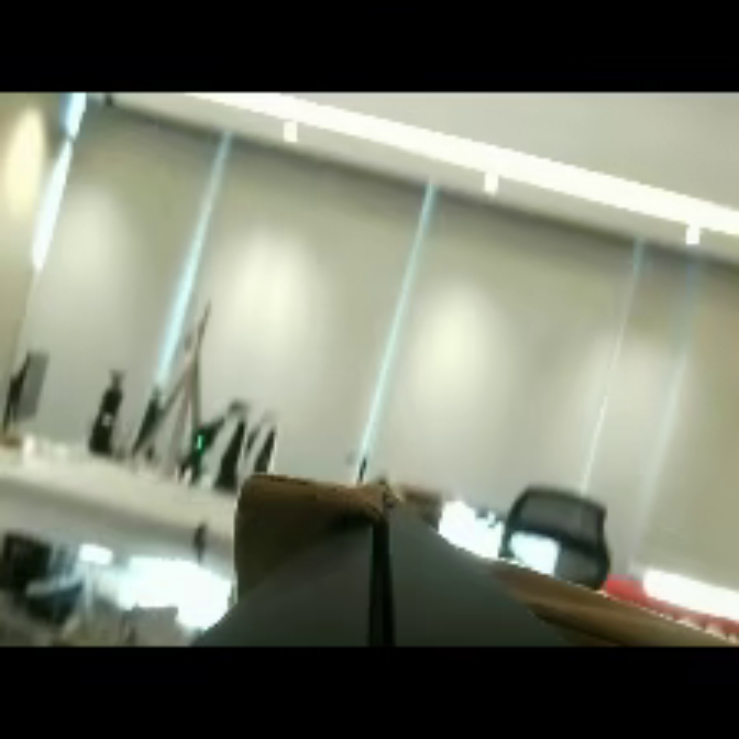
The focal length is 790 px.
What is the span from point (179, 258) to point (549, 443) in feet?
6.005

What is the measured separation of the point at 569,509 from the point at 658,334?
923 mm

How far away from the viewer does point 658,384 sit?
342.3 centimetres

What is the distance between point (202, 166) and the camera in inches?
142.56

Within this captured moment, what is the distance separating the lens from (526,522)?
3.079 metres

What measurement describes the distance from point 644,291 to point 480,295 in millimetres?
718

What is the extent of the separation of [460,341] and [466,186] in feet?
2.332

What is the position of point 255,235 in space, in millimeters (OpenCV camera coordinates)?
(-403, -668, 3595)

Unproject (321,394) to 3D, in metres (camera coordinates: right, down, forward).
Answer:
(-0.101, 0.049, 3.500)

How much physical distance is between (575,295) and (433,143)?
910mm

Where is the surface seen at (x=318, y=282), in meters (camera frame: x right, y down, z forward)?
(-0.118, -0.454, 3.558)

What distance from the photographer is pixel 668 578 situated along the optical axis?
329.9 cm

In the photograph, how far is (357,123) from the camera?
335.5 cm

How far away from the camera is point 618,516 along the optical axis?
3.366 meters

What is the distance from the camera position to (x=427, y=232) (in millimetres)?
3569

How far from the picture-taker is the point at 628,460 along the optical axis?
3393 millimetres

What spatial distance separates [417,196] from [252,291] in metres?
0.861

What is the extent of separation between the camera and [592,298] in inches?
137.42
